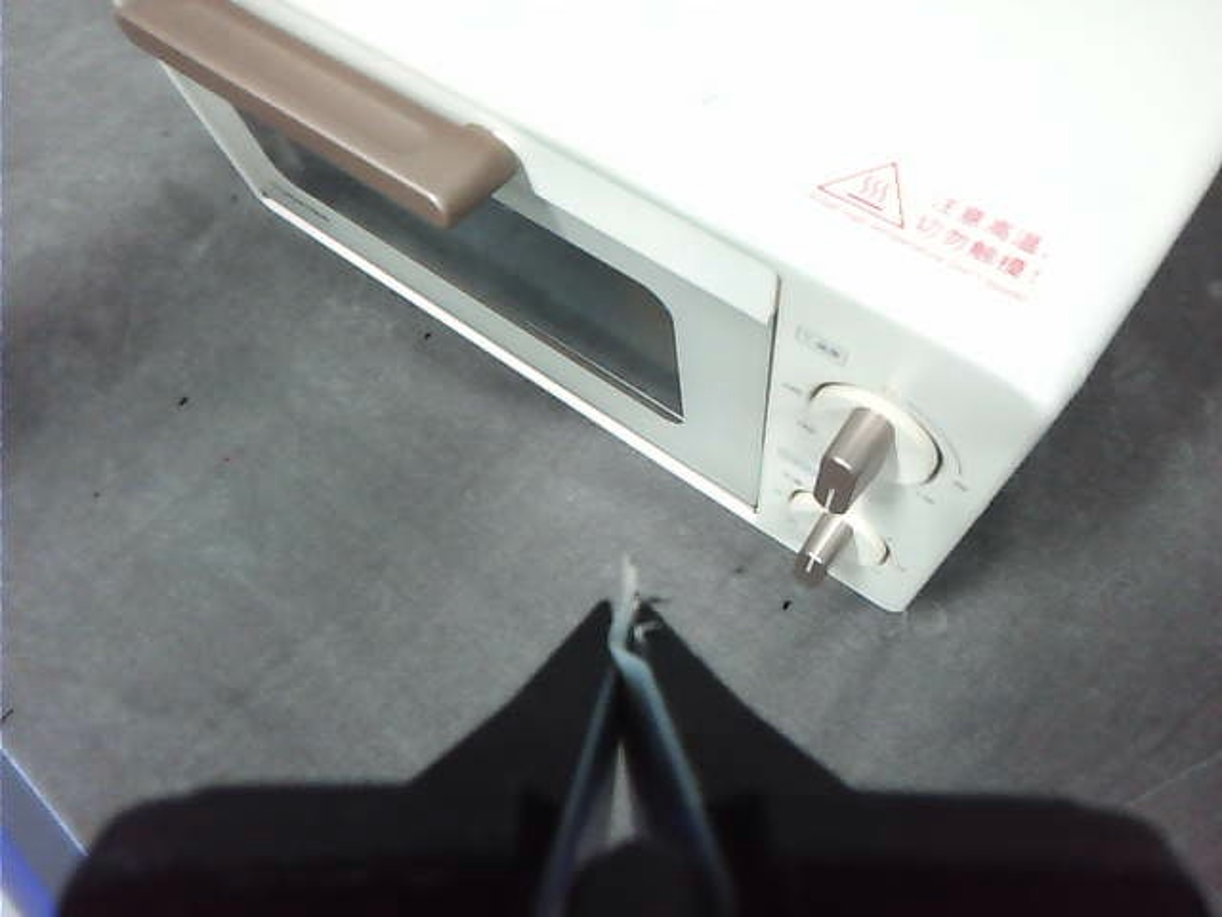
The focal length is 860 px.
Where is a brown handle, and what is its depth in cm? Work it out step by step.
Location: (440, 167)
Edges: (290, 136), (333, 59)
Apparent size = sqrt((333 - 290)^2 + (136 - 59)^2) = 88 px
True size ≈ 2.3 cm
Distance from the camera = focal length * true size / apparent size = 860 * 2.3 / 88 = 22.5 cm
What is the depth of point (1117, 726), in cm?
32.8
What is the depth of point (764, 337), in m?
0.218
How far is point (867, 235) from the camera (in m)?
0.186
